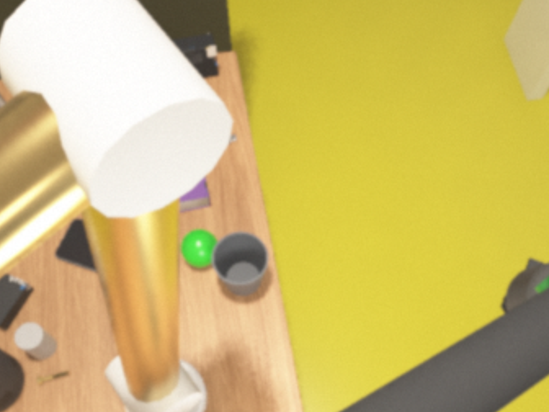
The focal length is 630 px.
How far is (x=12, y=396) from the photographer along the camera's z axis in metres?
0.854

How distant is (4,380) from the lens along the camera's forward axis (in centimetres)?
81.9

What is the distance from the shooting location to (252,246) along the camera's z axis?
0.915 m

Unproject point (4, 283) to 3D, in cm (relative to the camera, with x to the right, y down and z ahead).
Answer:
(-38.6, 11.2, 92.3)

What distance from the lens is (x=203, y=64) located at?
1085 mm

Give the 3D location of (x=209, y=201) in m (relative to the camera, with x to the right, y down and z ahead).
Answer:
(-0.100, -0.006, 0.995)

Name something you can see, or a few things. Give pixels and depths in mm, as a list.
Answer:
- cup (241, 262): 961 mm
- cylinder (35, 340): 852 mm
- ball (198, 247): 918 mm

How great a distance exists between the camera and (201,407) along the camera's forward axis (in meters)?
0.839

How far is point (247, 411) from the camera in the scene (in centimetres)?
86.7

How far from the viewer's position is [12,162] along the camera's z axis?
30.0 cm

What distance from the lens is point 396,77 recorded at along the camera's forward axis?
2.301 meters
